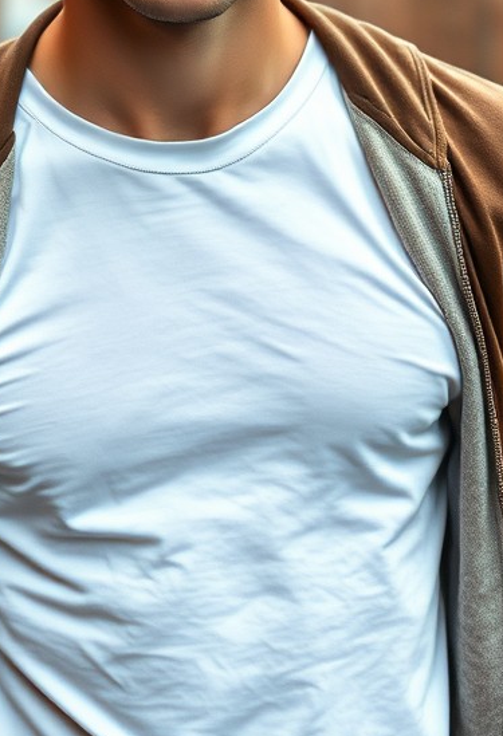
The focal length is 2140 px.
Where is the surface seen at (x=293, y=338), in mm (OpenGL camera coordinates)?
(37, 26, -1913)

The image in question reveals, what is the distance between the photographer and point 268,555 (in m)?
1.91

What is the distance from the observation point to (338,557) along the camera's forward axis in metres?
1.93

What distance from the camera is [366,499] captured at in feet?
6.39

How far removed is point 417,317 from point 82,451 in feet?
1.08

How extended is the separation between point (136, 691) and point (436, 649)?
323mm

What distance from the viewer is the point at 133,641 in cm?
190

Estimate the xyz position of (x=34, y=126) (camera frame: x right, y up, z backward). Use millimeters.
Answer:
(-203, 226, -1995)

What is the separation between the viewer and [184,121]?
1.96m

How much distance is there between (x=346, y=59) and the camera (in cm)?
203

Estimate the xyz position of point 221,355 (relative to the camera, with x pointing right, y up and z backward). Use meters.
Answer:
(-0.03, 0.01, -1.90)

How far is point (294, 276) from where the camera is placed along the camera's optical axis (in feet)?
6.32

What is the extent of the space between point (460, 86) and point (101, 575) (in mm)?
584

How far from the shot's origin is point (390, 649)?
6.45ft

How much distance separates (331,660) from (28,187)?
51cm

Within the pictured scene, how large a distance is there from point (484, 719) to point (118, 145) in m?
0.65

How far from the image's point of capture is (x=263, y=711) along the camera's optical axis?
6.29 feet

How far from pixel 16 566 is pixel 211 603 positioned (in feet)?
0.62
